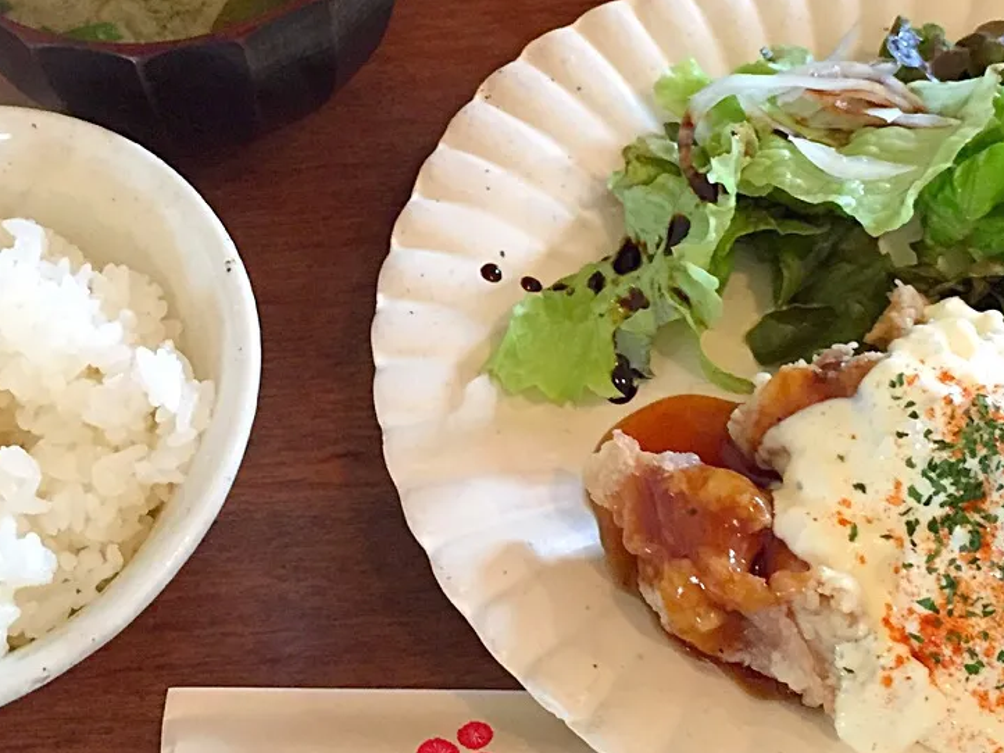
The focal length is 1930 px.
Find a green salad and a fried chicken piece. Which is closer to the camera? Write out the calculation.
Green salad: at (839, 209), depth ≈ 50.2 cm
Fried chicken piece: at (717, 563), depth ≈ 43.8 cm
Comparison: 43.8 < 50.2
Closer: fried chicken piece
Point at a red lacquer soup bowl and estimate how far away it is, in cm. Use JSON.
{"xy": [232, 54], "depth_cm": 45.7}
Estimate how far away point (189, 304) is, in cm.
44.6
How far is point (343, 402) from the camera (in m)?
0.48
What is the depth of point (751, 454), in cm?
46.7
